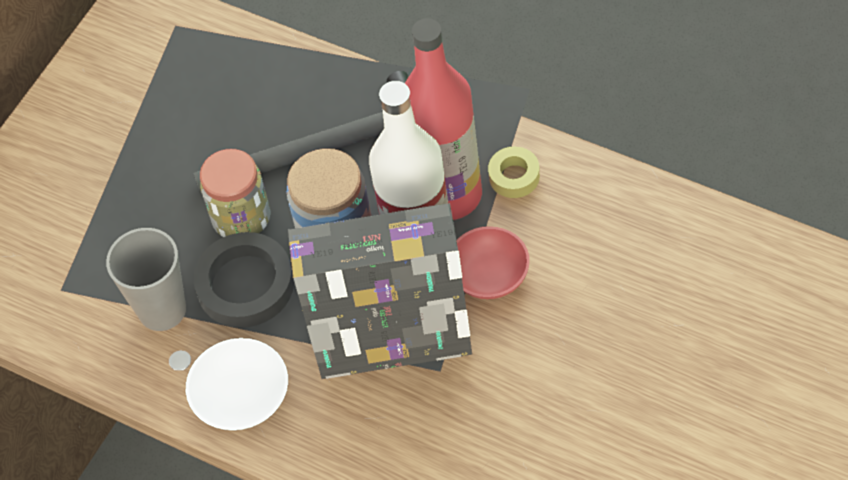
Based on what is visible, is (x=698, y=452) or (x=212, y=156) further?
(x=212, y=156)

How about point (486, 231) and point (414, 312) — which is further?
point (486, 231)

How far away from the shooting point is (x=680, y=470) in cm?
210.9

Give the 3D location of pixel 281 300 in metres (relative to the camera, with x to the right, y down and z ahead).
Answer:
(-0.158, 0.067, 2.241)

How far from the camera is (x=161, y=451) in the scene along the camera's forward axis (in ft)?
10.27

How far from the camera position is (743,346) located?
7.152ft

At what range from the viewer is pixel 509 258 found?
7.406ft

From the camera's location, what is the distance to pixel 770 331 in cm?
218.7

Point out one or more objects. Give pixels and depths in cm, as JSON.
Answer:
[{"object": "bowl", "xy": [492, 262], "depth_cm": 225.8}, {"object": "jar", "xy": [234, 193], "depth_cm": 222.9}]

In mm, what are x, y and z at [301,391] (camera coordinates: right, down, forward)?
(-133, 164, 2197)

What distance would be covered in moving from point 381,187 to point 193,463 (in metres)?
1.12

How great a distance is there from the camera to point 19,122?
7.954 ft

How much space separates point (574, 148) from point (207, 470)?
1.03 meters

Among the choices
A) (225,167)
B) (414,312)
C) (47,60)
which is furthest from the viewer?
(47,60)

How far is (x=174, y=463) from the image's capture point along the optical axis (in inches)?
122.72

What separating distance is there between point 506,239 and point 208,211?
13.27 inches

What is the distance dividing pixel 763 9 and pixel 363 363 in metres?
1.54

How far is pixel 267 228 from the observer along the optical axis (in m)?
2.31
